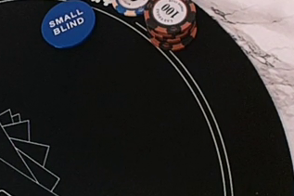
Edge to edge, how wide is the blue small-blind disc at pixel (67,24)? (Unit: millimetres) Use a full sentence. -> A gripper closing on the blue small-blind disc at pixel (67,24) needs an opening of about 49 millimetres.
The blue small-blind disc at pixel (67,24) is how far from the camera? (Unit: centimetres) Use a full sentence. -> Relative to the camera, the blue small-blind disc at pixel (67,24) sits at a depth of 26.8 centimetres.
